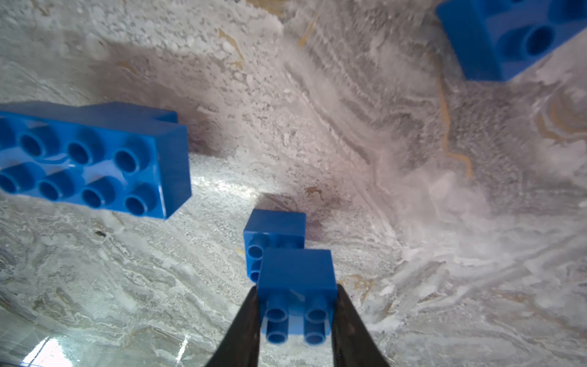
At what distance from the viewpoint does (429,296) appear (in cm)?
13.9

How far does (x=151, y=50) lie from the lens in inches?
3.65

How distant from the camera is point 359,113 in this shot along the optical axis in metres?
0.096

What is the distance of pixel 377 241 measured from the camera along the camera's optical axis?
124mm

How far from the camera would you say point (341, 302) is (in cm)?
8.3

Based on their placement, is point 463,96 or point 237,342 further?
point 463,96

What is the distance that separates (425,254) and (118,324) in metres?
0.255

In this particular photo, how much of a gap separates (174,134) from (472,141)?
0.431 ft

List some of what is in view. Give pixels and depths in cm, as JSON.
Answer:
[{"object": "blue square brick", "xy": [297, 273], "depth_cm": 8.8}]

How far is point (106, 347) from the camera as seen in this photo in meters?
0.199

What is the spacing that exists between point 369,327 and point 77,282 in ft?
0.756

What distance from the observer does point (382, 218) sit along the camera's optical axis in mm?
118

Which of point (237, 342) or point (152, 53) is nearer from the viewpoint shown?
point (237, 342)

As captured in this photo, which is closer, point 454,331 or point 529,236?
point 529,236

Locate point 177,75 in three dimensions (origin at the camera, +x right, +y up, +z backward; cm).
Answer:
(-5.4, 4.5, -9.6)

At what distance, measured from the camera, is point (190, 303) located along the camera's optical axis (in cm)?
16.2

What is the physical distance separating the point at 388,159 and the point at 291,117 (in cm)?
5.2

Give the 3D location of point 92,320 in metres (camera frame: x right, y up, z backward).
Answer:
(-0.178, -0.117, -0.182)
